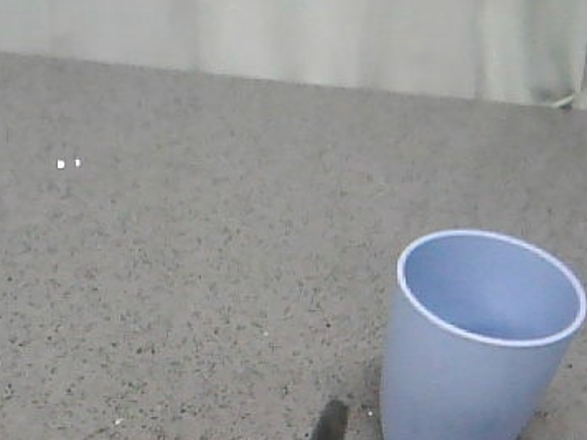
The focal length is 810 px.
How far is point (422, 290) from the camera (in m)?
0.37
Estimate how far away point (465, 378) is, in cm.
31.8
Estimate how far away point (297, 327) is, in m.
0.46
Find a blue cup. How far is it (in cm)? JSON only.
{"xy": [490, 308], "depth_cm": 38.1}
